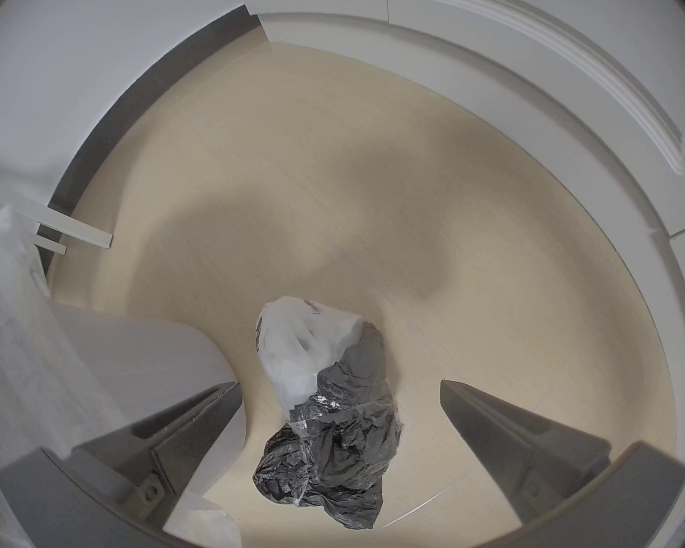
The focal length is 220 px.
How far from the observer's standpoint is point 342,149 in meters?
0.235

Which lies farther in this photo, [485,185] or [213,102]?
[213,102]

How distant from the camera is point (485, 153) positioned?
20.9 centimetres

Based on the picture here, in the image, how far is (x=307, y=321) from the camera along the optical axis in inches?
4.75

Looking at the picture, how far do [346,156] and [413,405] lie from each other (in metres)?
0.263

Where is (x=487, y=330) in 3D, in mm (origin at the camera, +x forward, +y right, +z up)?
(169, 130, -49)

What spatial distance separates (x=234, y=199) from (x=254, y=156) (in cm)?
6.8

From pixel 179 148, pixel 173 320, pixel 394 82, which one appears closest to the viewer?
pixel 173 320

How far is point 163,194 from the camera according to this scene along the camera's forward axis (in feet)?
0.904

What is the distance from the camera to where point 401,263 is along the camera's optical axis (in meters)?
0.195

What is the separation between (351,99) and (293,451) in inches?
16.07

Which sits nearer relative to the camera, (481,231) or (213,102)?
(481,231)

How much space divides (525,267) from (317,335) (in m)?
0.206

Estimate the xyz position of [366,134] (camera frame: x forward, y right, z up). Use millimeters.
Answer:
(236, 30, 168)

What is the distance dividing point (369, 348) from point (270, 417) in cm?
13.6

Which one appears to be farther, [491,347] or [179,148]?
[179,148]

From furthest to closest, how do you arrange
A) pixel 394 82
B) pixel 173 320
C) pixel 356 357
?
pixel 394 82 → pixel 173 320 → pixel 356 357

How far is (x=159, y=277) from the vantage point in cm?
23.8

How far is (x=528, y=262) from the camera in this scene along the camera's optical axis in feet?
0.578

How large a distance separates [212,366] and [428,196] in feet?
0.864

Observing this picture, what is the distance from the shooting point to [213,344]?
0.198m

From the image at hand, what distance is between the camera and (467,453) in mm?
145

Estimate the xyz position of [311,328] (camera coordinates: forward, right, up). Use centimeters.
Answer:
(12.0, -1.7, -3.1)
